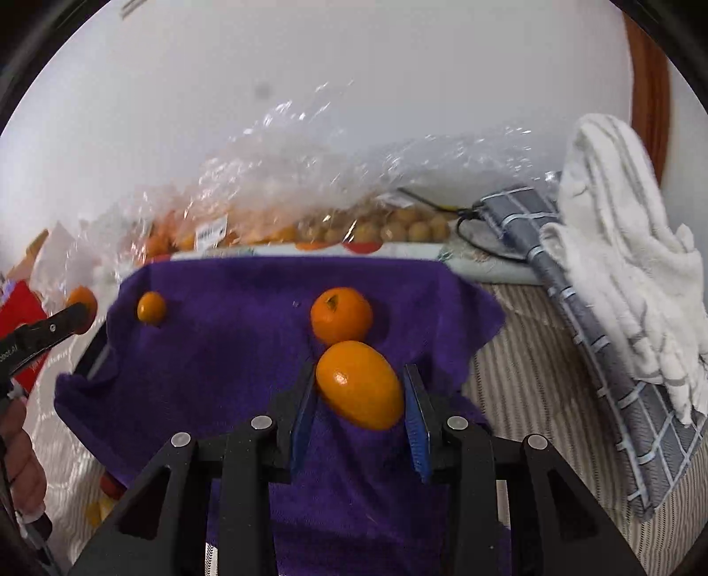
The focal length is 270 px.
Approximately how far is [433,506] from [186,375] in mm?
193

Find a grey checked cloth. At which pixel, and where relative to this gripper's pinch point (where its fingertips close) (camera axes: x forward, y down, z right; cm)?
[589, 328], offset (0.1, -1.8, 14.9)

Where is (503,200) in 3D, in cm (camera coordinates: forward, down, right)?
(21.7, -9.3, 13.5)

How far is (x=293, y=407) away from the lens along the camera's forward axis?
3.31 inches

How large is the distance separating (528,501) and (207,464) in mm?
90

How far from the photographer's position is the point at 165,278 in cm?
24.1

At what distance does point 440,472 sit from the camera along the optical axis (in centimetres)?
6.3

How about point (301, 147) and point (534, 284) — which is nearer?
point (534, 284)

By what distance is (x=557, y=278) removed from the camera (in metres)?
0.15

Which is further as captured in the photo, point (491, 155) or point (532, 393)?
point (491, 155)

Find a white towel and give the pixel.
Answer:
(620, 239)

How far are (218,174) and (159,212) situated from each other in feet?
0.35

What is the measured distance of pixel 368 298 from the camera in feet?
0.67

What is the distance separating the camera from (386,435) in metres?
0.14

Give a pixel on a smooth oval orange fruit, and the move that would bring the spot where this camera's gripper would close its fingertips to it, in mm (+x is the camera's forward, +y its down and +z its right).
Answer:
(359, 384), offset (-31, -5, -1)

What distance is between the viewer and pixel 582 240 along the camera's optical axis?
14.4 centimetres

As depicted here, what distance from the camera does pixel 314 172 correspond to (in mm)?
265

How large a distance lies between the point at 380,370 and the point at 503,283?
0.578ft

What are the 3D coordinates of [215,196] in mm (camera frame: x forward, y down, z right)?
(289, -130, -179)

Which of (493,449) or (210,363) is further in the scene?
(210,363)

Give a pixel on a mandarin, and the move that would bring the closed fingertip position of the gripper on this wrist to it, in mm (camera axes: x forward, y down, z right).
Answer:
(341, 315), offset (39, -28, -12)
